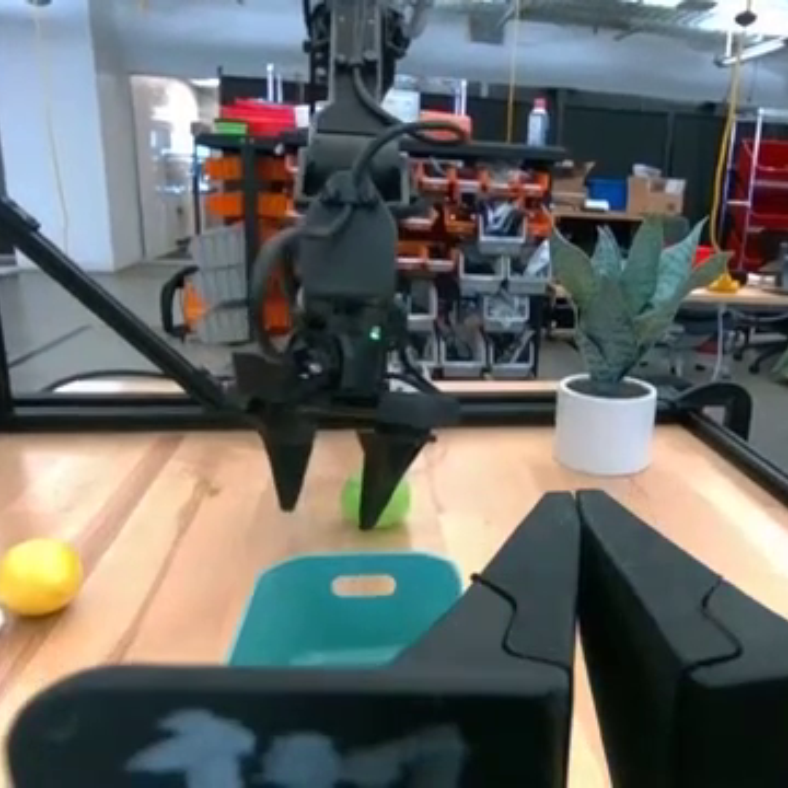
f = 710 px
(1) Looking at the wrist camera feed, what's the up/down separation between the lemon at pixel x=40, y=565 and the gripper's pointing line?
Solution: 174 mm down
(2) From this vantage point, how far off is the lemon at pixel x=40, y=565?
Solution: around 397 mm
